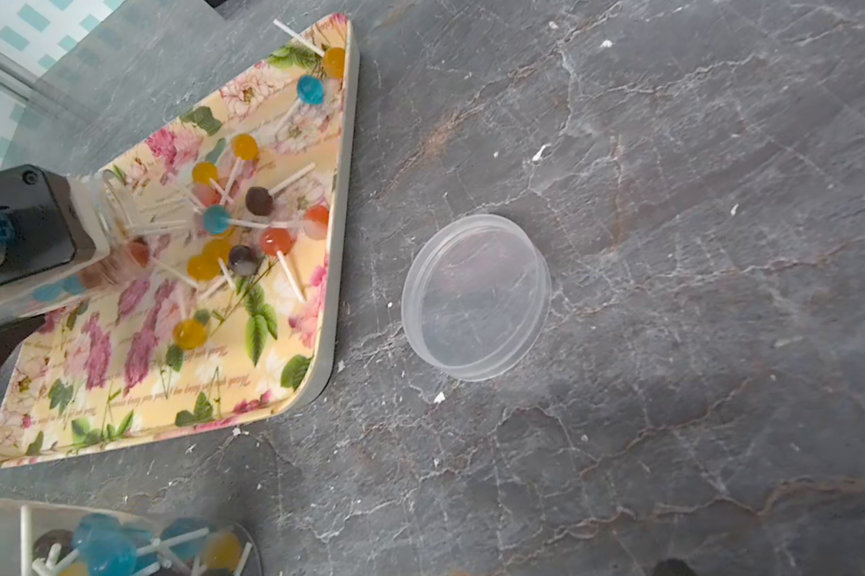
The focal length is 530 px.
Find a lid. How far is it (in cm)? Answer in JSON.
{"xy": [478, 275], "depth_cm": 19.4}
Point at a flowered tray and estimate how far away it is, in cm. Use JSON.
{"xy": [107, 384], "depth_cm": 31.7}
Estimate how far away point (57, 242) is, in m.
0.17
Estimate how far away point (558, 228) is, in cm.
18.7
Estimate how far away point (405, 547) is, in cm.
17.7
